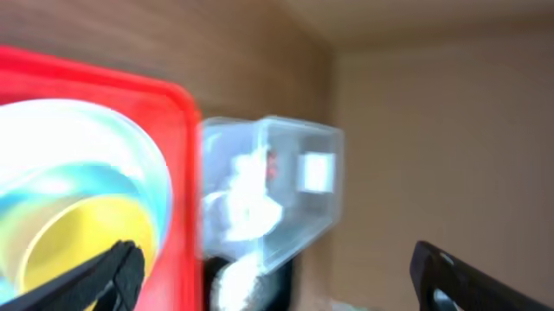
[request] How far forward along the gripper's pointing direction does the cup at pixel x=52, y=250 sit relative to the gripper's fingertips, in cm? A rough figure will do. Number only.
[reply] 4
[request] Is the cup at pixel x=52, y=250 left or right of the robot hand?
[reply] left
